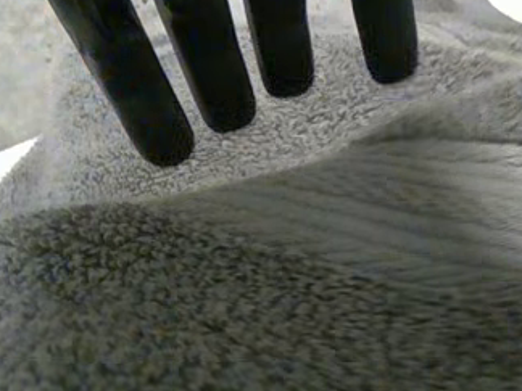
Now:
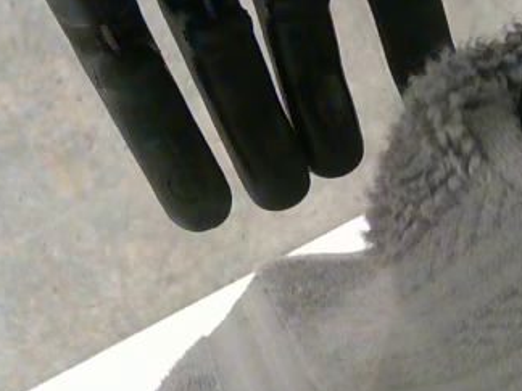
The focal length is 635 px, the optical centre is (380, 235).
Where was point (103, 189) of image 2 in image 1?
out of view
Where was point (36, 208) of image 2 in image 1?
out of view
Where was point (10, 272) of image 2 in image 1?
out of view
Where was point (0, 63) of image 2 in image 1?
out of view
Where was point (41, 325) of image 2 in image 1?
out of view
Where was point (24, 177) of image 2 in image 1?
out of view
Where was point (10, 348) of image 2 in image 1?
out of view
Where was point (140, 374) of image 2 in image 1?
out of view
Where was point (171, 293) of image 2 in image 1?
out of view
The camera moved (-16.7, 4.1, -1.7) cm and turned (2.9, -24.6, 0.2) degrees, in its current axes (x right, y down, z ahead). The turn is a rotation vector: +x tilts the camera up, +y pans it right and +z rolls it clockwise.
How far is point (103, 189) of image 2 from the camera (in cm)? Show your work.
Match in image 1: out of view, so can't triangulate
Depth: about 54.5 cm
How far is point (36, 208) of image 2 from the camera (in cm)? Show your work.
Match in image 1: out of view, so can't triangulate
Depth: about 53.2 cm
